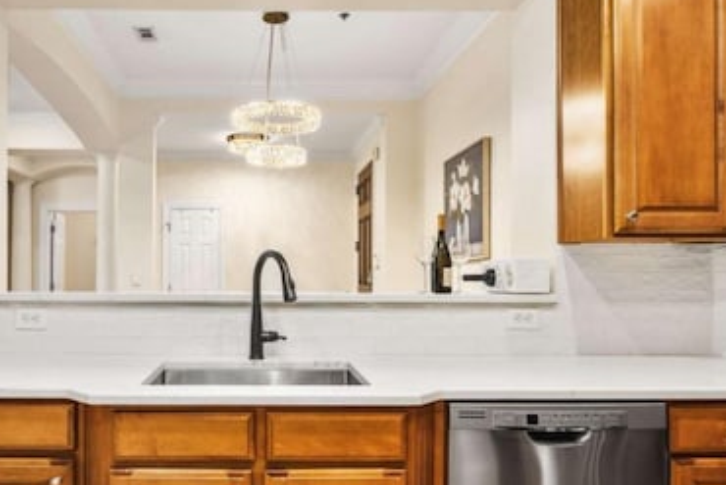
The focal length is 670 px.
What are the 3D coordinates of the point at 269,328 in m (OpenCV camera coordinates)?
(-0.35, 0.32, 2.49)

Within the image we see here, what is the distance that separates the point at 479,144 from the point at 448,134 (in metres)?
0.83

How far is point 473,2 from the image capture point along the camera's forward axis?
113 inches

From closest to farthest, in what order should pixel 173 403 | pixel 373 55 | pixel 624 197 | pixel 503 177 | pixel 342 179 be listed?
pixel 173 403
pixel 624 197
pixel 503 177
pixel 373 55
pixel 342 179

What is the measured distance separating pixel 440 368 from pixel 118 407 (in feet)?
3.46

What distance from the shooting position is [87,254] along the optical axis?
32.4 feet

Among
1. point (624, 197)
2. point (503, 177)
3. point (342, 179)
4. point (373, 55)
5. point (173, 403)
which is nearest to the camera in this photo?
point (173, 403)

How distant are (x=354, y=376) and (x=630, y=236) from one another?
3.24 feet

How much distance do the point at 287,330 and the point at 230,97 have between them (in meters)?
3.64

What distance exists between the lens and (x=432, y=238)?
5218 millimetres

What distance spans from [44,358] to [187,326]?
20.8 inches

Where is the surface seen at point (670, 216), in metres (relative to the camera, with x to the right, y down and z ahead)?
(0.95, -0.08, 2.26)

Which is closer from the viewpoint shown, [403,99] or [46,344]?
[46,344]

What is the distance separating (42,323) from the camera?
7.73ft

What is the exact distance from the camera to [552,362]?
2.49 metres

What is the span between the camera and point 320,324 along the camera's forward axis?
8.22 feet

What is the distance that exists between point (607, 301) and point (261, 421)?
150 centimetres

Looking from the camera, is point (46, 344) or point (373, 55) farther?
point (373, 55)

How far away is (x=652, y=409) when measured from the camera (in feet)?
6.26

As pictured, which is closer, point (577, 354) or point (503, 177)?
point (577, 354)

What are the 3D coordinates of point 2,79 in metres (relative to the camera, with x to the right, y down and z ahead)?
(-1.51, -0.69, 2.70)

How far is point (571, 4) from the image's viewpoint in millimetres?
2513

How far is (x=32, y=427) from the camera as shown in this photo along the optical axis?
5.56 feet
